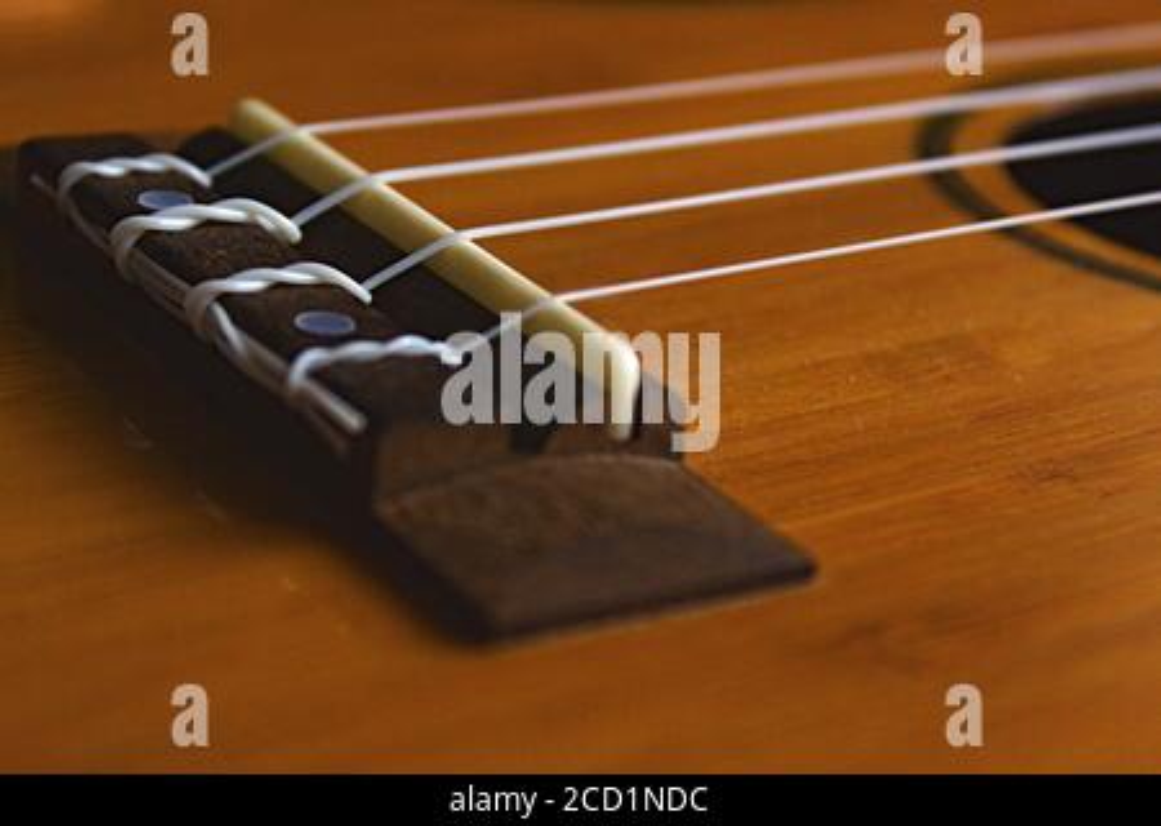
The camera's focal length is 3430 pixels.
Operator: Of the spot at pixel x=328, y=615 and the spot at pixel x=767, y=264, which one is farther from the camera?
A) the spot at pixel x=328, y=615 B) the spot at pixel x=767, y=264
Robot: B) the spot at pixel x=767, y=264
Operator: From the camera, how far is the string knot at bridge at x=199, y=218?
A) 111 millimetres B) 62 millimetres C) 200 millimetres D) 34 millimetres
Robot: C) 200 millimetres
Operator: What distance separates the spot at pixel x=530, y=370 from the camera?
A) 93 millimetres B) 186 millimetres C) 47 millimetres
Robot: B) 186 millimetres
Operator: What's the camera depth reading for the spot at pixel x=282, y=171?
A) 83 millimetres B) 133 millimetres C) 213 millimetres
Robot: C) 213 millimetres
